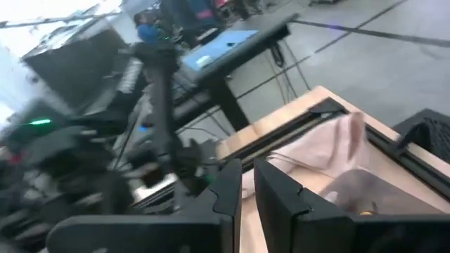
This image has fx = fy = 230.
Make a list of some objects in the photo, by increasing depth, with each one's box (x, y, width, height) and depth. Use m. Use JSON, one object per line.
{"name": "pink cloth", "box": [243, 112, 126, 86], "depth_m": 0.404}
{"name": "black plastic part", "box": [308, 99, 37, 16], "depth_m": 0.522}
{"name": "blue board", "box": [182, 30, 76, 41], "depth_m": 0.977}
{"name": "black plastic part", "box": [269, 43, 16, 25], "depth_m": 1.226}

